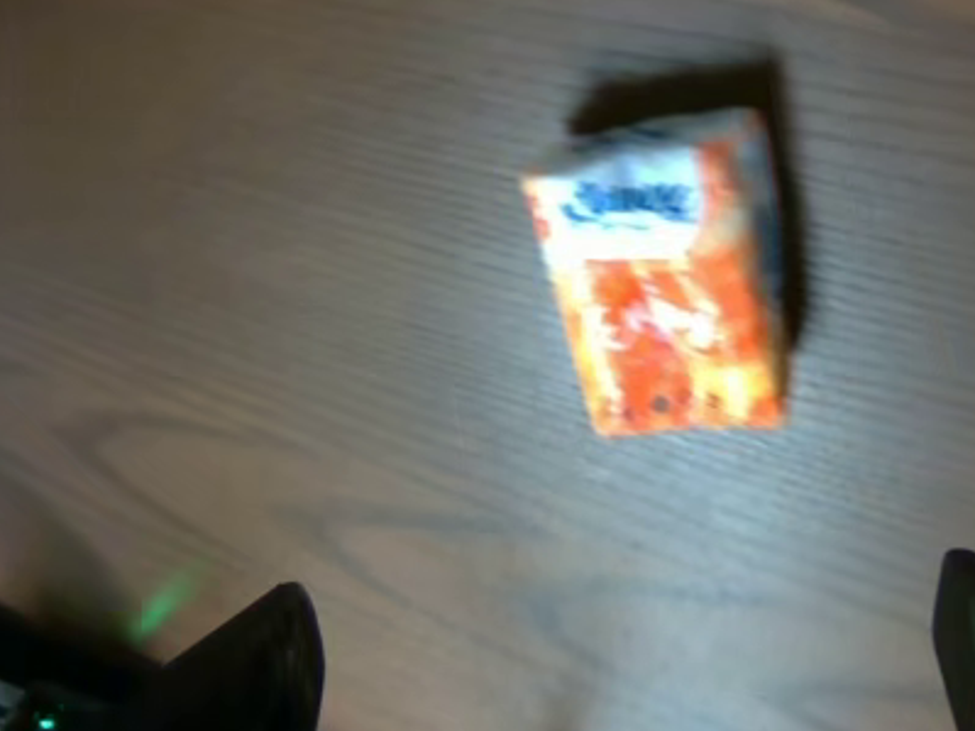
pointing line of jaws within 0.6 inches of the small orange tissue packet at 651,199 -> no
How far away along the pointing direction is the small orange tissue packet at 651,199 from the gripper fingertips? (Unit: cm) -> about 9.5 centimetres
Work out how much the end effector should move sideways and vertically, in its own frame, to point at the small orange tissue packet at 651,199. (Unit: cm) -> 1.0 centimetres to the right and 2.9 centimetres up
